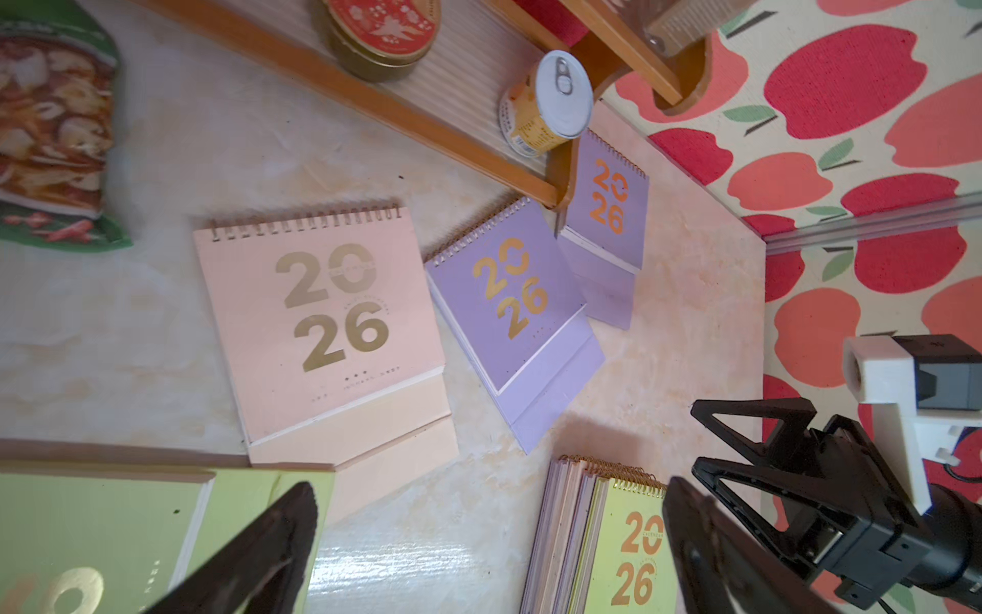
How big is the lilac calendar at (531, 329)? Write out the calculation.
Physical size ~ 21.2 cm
Edges: (473, 229), (572, 398)
Apparent size = sqrt((572 - 473)**2 + (398 - 229)**2) = 196 px
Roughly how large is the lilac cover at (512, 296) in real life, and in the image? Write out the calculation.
Physical size ~ 13.5 cm
Edges: (478, 230), (540, 348)
Apparent size = sqrt((540 - 478)**2 + (348 - 230)**2) = 133 px
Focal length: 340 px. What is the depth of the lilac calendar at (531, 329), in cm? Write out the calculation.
Distance = focal length * physical size / apparent size = 340 * 21.2 / 196 = 36.8 cm
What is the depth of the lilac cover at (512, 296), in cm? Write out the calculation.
Distance = focal length * physical size / apparent size = 340 * 13.5 / 133 = 34.5 cm
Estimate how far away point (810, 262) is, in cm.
73.4
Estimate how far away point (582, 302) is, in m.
0.403
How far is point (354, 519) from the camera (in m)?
0.271
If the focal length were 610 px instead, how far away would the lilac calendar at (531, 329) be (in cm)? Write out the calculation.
Distance = focal length * physical size / apparent size = 610 * 21.2 / 196 = 66.0 cm
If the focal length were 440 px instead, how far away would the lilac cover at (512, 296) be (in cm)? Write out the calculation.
Distance = focal length * physical size / apparent size = 440 * 13.5 / 133 = 44.7 cm
